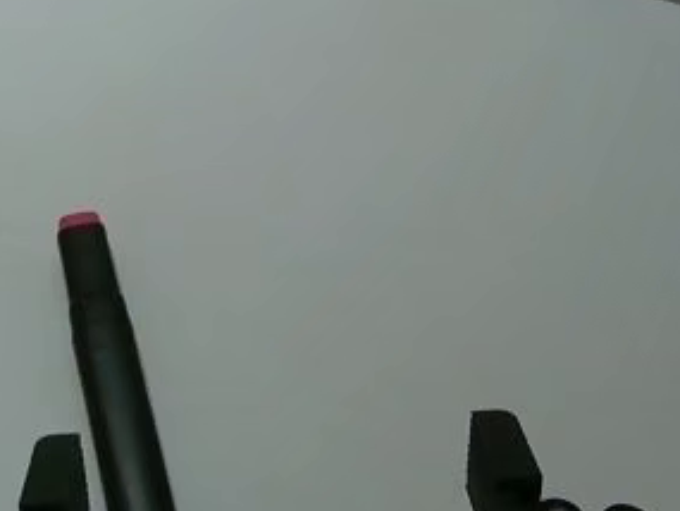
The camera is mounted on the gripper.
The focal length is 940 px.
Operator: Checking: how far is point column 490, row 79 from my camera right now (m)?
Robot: 0.331 m or so.
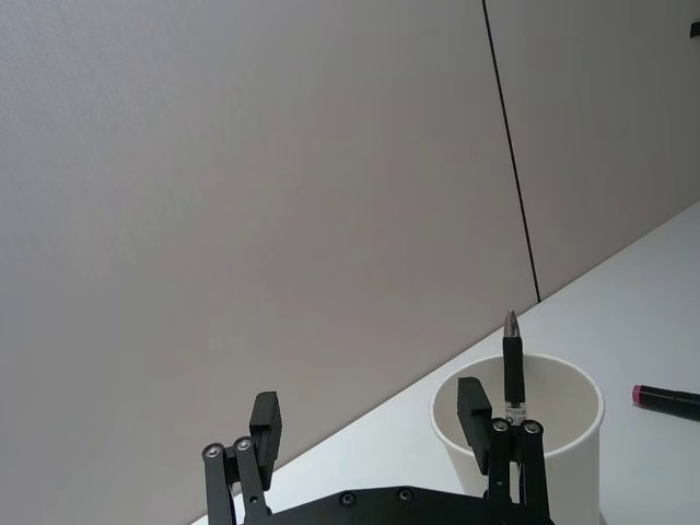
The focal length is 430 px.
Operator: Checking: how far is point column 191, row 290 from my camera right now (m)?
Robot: 0.331 m or so.
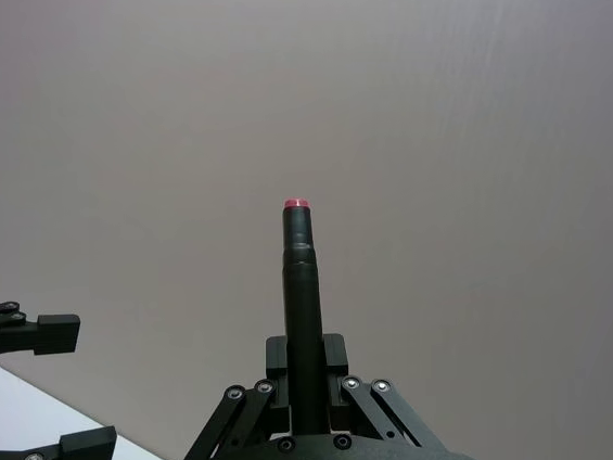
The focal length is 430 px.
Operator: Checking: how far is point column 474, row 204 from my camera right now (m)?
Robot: 0.321 m or so.
